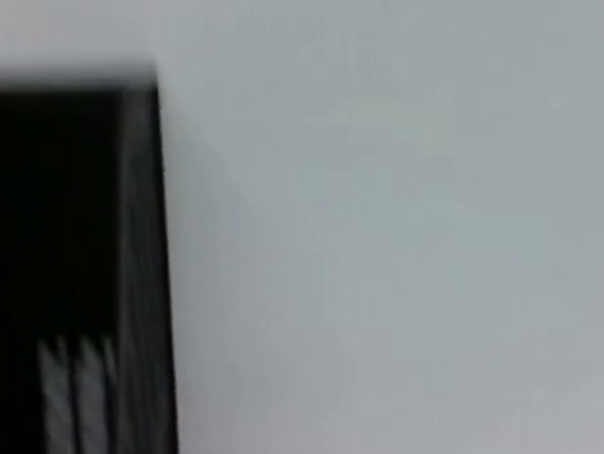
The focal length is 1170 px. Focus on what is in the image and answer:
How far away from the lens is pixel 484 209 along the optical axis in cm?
58.2

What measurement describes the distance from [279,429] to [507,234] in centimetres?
15.5

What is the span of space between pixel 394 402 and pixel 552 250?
11.2 centimetres

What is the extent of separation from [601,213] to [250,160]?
17.6 cm

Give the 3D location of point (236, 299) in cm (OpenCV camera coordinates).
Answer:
(-3.3, 3.7, 60.0)

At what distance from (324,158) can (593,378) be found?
178 mm

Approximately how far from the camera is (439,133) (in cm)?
57.3

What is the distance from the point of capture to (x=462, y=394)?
0.605 meters

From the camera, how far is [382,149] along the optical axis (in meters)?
0.577

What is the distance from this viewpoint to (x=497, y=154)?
0.574 m

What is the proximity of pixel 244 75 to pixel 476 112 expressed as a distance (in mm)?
115

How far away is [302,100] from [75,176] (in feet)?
0.379

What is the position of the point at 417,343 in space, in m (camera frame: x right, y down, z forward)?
(0.059, 0.060, 0.600)

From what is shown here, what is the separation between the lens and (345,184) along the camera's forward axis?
22.94 inches

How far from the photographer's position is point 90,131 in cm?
54.0

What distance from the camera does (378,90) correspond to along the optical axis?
570mm

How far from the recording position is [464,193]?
0.580 meters

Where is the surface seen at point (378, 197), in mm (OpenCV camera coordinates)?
(38, -15, 584)
